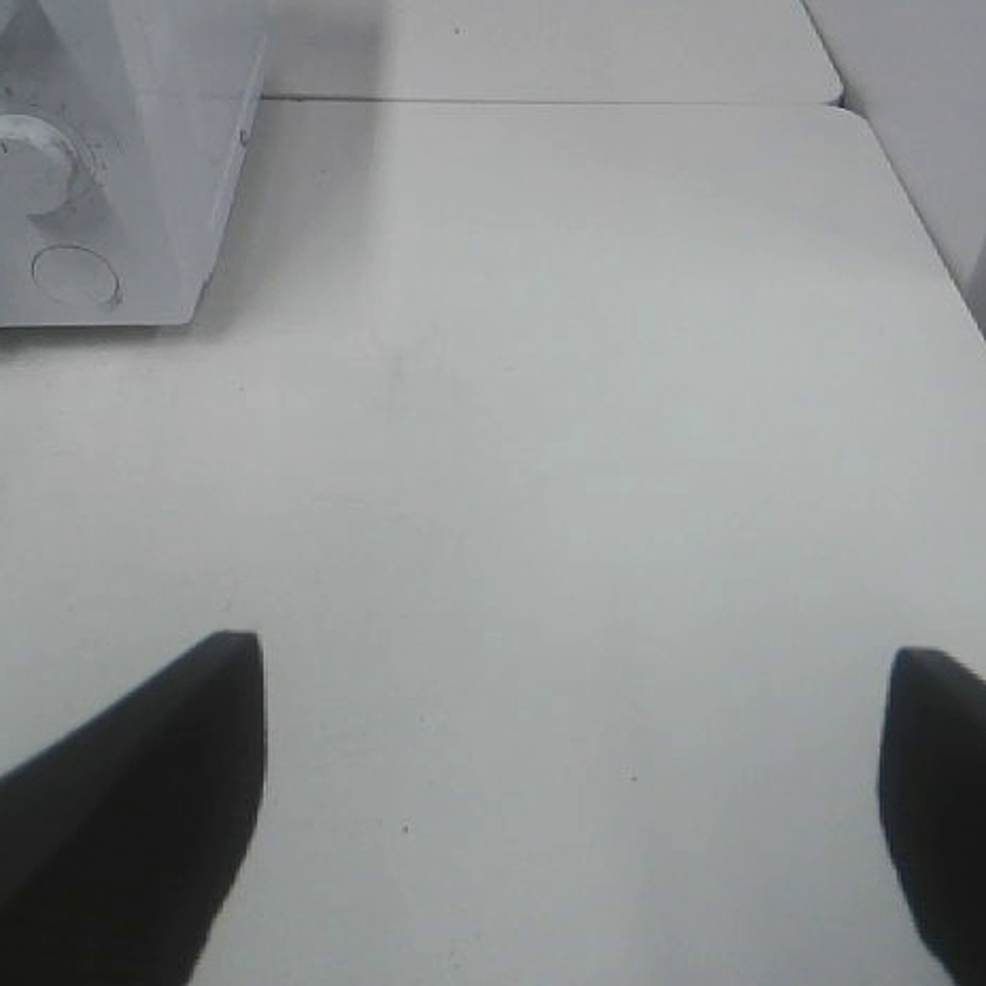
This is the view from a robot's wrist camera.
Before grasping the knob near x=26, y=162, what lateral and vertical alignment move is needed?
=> left: 214 millimetres, up: 22 millimetres
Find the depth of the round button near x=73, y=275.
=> 482 millimetres
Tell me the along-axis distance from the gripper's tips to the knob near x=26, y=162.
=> 338 millimetres
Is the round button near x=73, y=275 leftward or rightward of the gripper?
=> left
